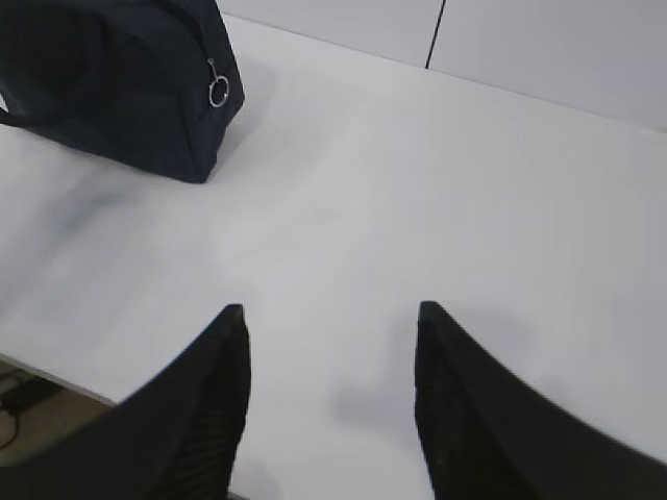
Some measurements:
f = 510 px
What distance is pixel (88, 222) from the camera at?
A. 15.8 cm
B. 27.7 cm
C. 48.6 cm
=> C.
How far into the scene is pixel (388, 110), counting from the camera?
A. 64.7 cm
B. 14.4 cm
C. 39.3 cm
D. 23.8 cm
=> A.
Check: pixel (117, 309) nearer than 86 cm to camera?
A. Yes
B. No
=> A.
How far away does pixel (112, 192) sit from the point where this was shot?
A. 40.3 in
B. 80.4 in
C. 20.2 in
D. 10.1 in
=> C.
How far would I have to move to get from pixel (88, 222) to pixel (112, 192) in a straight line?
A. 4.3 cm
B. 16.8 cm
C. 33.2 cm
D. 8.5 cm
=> A.
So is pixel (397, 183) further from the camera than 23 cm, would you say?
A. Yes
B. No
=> A.
